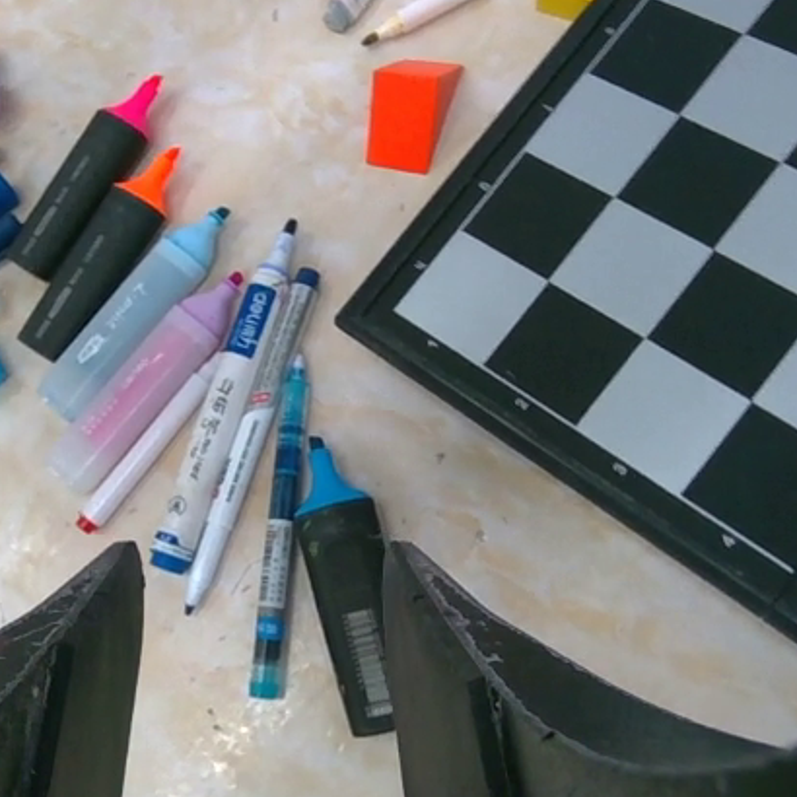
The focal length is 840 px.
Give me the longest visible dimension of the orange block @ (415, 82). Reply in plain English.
The overall length of the orange block @ (415, 82) works out to 3.9 cm.
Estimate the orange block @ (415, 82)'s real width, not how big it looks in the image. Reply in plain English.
The true width of the orange block @ (415, 82) is 2.7 cm.
